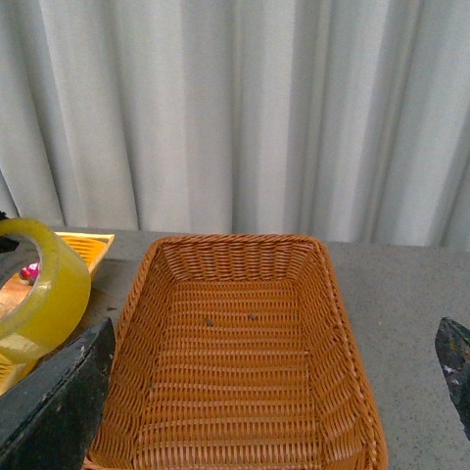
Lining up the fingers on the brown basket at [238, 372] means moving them 0.5 cm to the left and 26.2 cm down.
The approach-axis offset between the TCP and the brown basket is 21.4 cm.
